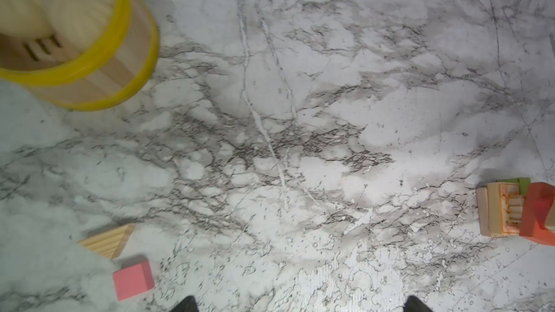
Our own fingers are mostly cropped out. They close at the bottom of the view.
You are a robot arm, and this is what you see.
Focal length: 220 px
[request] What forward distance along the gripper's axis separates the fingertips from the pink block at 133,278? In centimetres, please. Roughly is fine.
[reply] approx. 11 centimeters
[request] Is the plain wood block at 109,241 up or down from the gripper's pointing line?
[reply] down
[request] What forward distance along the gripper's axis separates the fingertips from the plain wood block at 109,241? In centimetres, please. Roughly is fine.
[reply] approx. 13 centimeters
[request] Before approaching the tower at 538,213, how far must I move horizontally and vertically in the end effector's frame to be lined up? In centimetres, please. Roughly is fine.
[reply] right by 26 centimeters / down by 4 centimeters
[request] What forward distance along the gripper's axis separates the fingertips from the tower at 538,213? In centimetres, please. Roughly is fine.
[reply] approx. 13 centimeters
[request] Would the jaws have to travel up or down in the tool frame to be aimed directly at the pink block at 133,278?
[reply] down
